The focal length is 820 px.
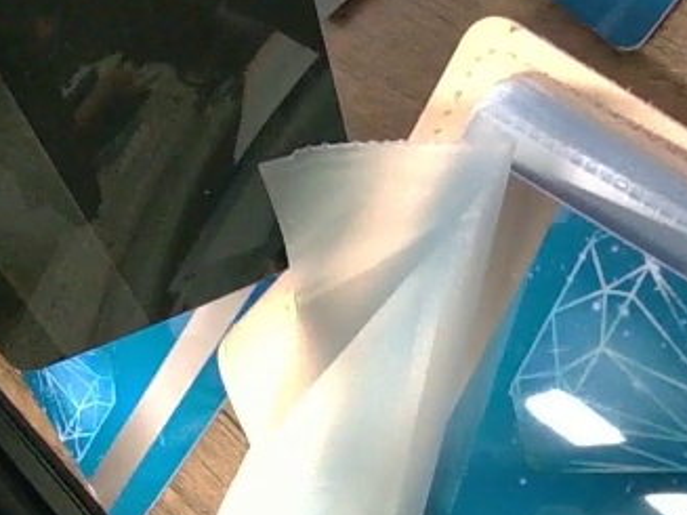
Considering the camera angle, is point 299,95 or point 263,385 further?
point 263,385

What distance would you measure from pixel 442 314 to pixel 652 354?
0.085 ft

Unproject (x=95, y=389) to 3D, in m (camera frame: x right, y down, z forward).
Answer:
(-0.055, 0.030, 0.186)

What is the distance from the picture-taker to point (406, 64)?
0.445 feet

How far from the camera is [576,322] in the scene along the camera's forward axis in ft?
0.300

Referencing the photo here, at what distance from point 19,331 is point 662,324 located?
0.079 metres

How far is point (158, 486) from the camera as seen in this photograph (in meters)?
0.174

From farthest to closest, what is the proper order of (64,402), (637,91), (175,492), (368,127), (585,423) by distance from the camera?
(64,402)
(175,492)
(368,127)
(637,91)
(585,423)

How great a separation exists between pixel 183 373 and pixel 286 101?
85 mm

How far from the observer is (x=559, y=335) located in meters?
0.093

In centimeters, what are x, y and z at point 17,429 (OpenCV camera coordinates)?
(-8.6, 4.6, 22.2)

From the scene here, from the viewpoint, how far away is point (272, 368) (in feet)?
0.395

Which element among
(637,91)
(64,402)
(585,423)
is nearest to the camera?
(585,423)

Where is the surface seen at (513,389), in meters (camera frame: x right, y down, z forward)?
(0.020, 0.016, 0.096)

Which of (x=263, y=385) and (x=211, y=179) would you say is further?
(x=263, y=385)

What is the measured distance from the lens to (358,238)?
106 millimetres

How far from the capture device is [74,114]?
89 millimetres

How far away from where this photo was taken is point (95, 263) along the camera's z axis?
0.101 meters

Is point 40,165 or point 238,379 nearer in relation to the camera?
point 40,165

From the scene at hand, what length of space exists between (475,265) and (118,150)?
0.043 m

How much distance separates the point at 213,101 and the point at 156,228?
0.055 feet

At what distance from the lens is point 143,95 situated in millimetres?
91
